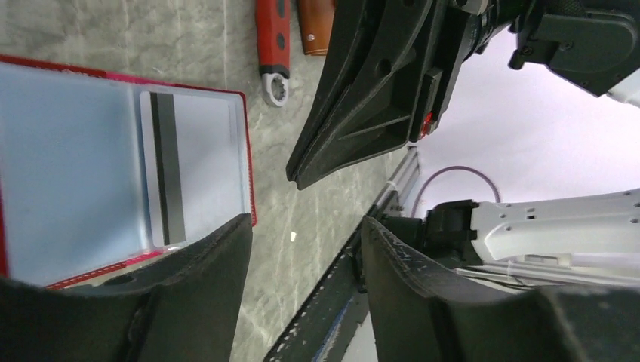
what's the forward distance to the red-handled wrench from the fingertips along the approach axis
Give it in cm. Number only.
18.9
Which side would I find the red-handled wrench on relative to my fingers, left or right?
left
